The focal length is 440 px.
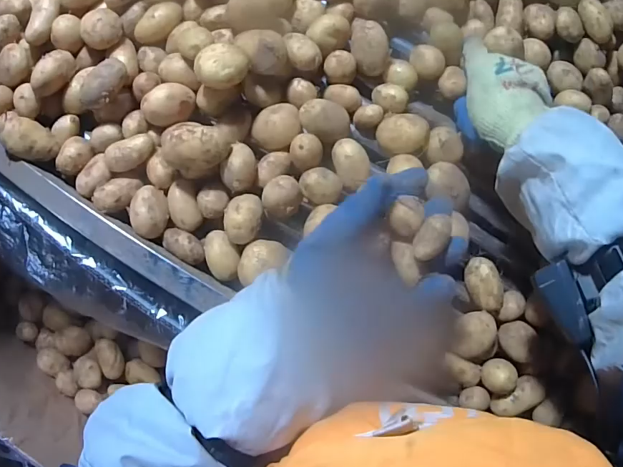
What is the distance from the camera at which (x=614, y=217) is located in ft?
0.880

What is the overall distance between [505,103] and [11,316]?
2.557ft

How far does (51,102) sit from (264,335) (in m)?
0.366

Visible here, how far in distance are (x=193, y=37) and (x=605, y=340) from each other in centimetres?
45.7

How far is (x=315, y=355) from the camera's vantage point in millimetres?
313

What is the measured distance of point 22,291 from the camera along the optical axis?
0.638 metres

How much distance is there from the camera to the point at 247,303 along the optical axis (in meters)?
0.314

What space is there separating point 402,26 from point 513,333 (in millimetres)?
367

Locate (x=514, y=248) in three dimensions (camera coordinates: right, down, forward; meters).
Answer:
(0.237, 0.018, 0.475)

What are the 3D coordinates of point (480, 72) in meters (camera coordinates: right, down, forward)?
(0.163, -0.155, 0.381)

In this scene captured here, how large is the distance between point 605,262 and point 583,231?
3.1 cm

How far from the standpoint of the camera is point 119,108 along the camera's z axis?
0.423 meters

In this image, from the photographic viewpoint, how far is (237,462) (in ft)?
0.986

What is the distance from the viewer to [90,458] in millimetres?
263

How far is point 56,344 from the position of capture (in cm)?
60.8

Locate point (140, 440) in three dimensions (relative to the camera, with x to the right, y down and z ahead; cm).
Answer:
(-12.4, 15.0, 27.6)

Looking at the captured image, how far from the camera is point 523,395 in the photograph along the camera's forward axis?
16.51 inches
